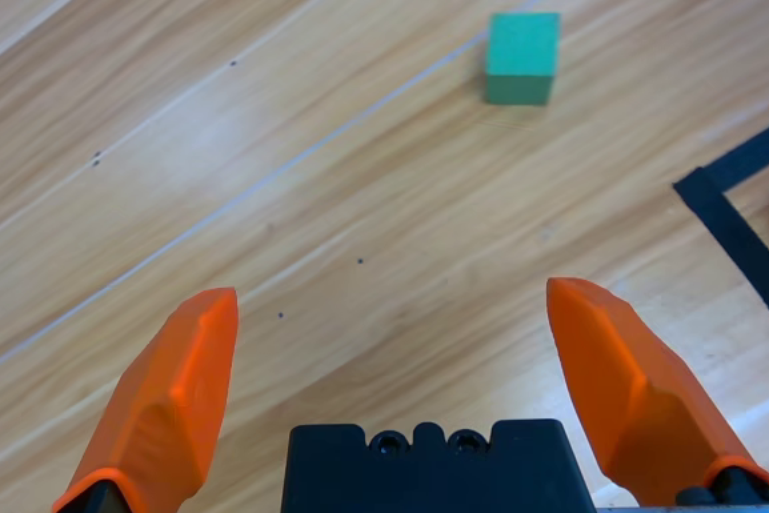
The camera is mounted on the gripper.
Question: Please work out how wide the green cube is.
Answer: 4.1 centimeters

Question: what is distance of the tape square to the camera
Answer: 30.6 centimeters

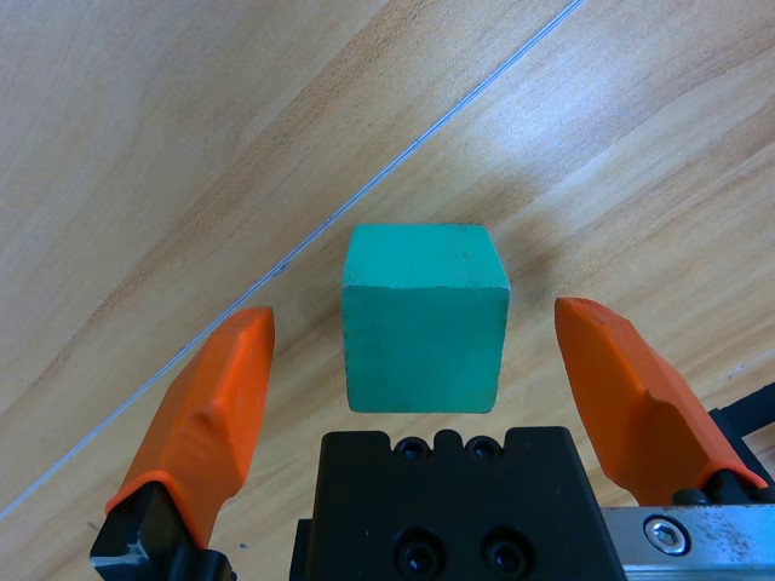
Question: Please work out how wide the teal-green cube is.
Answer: 4.1 centimeters

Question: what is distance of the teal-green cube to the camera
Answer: 11.9 centimeters

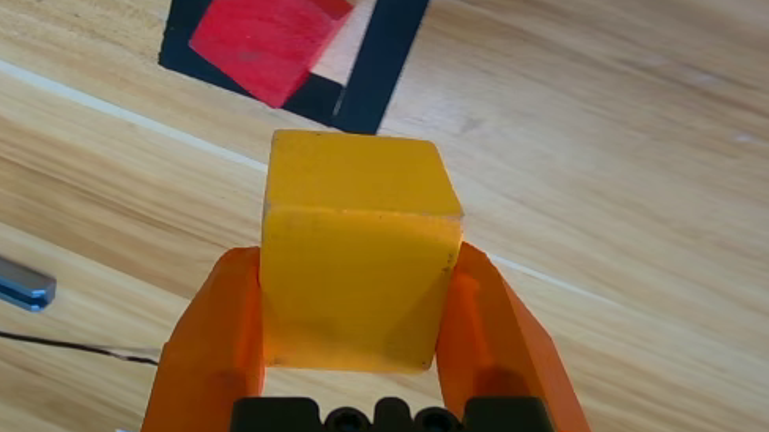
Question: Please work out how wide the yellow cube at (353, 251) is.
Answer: 3.9 centimeters

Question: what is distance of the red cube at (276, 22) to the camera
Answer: 21.3 centimeters

